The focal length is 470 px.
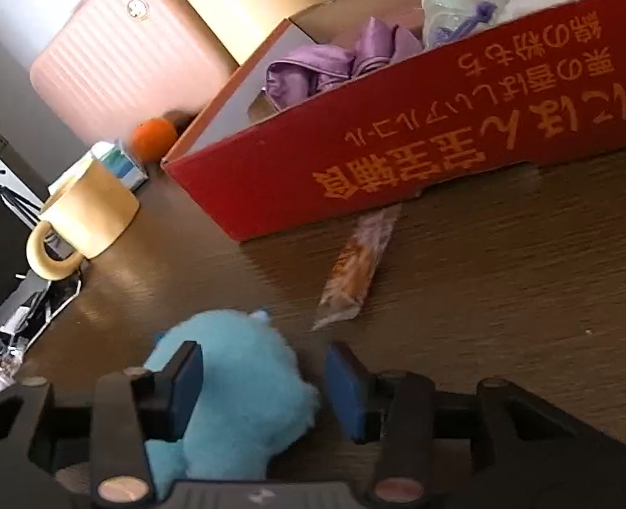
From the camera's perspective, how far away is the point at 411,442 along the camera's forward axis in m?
0.07

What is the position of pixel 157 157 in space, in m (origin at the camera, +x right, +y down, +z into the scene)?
(-0.202, -0.127, 0.584)

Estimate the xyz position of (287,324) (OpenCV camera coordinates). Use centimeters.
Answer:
(-1.2, 3.3, 22.0)

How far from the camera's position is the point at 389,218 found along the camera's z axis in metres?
0.22

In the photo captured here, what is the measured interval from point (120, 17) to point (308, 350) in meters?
0.53

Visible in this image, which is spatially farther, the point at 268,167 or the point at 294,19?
the point at 294,19

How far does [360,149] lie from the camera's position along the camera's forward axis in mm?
212

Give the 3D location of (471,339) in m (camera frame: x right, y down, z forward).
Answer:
(0.056, 0.030, 0.157)

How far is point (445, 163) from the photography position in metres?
0.20

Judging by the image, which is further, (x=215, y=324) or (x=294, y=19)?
(x=294, y=19)

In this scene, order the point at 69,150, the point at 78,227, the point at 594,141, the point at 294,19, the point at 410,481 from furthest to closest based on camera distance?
the point at 69,150
the point at 78,227
the point at 294,19
the point at 594,141
the point at 410,481

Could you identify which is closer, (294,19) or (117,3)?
(294,19)

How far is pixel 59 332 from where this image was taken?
1.292 ft

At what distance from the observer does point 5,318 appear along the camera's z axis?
0.41 meters

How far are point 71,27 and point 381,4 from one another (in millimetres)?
434

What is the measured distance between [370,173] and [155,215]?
29.5 centimetres

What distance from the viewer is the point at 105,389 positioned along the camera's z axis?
0.09 meters

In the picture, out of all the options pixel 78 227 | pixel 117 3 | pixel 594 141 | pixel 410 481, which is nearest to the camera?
pixel 410 481

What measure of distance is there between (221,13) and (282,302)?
0.37 metres

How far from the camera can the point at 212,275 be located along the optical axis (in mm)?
296

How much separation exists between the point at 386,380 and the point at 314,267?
135 mm

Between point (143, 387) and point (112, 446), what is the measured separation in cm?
3.4

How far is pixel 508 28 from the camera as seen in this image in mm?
144
